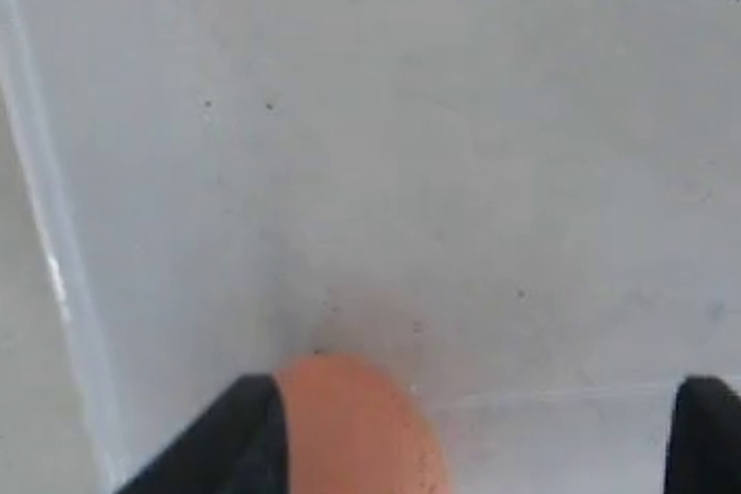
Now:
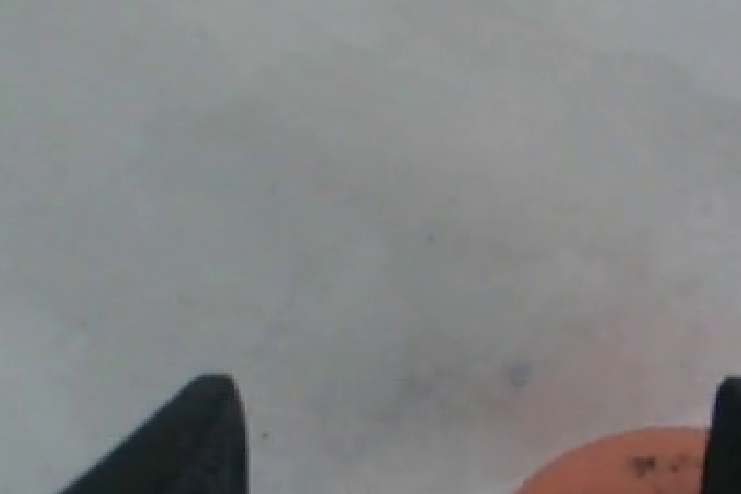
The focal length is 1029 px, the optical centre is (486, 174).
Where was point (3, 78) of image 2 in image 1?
[424, 9]
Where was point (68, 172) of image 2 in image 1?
[446, 83]
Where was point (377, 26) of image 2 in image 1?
[691, 32]
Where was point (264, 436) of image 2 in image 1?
[523, 303]
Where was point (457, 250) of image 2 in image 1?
[700, 204]
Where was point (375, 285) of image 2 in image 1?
[633, 215]
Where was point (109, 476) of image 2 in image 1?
on the gripper
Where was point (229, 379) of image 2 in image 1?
on the gripper
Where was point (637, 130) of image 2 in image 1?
out of view
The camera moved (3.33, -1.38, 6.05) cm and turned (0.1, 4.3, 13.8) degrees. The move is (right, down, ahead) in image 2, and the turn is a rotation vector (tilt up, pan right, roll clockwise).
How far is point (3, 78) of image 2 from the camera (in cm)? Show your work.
Match in image 1: (424, 9)
Lens distortion: small
Corrected for the turn = (424, 9) rotated by (-0.1, -4.3, -13.8) degrees = (309, 38)
Disparity in x = 309 - 3 = 306 px
Pixels from centre = 309 - 486 = -177 px
Depth = (focal length * move right - pixels from centre * move ahead) / disparity = (1029 * 3.33 - (-177) * 6.05) / 306 = (3426.57 - (-1070.85)) / 306 = 4497.42 / 306 = 14.7 cm
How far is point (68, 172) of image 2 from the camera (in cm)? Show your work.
Match in image 1: (446, 83)
Lens distortion: small
Corrected for the turn = (446, 83) rotated by (-0.1, -4.3, -13.8) degrees = (349, 106)
Disparity in x = 349 - 68 = 281 px
Pixels from centre = 349 - 486 = -137 px
Depth = (focal length * move right - pixels from centre * move ahead) / disparity = (1029 * 3.33 - (-137) * 6.05) / 281 = (3426.57 - (-828.85)) / 281 = 4255.42 / 281 = 15.1 cm
